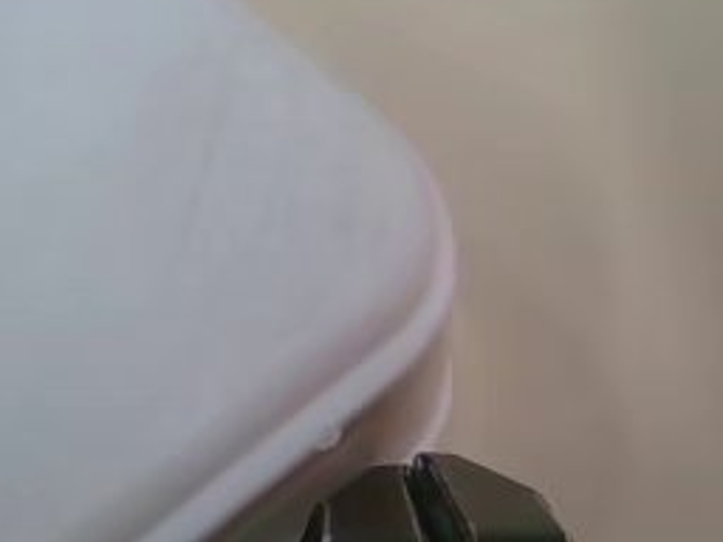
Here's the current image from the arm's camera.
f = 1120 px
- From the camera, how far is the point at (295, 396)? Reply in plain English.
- The camera is 87 millimeters from the point at (295, 396).
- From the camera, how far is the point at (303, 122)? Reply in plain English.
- The camera is 101 millimeters from the point at (303, 122).
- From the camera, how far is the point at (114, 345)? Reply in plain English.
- The camera is 87 millimeters from the point at (114, 345).
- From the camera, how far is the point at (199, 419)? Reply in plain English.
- The camera is 85 millimeters from the point at (199, 419).
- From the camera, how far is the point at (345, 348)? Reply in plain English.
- The camera is 90 millimeters from the point at (345, 348).
